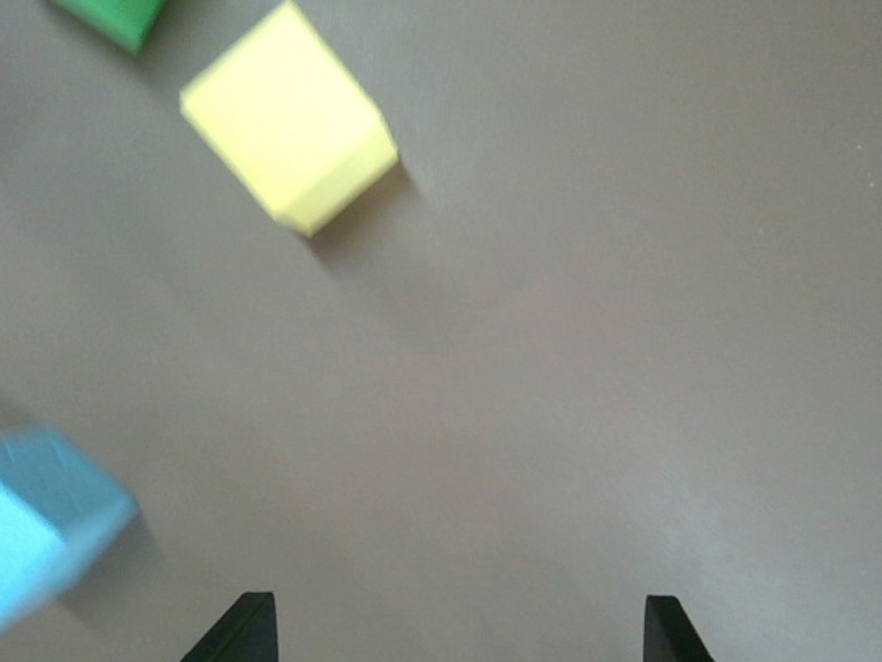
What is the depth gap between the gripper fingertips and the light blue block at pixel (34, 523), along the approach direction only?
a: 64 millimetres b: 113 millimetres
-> b
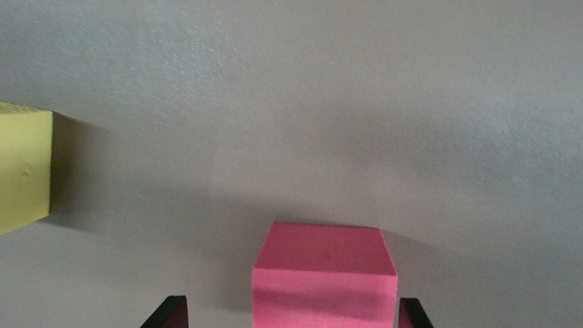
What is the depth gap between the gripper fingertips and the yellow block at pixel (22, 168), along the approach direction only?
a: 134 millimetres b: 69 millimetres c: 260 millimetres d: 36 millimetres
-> d
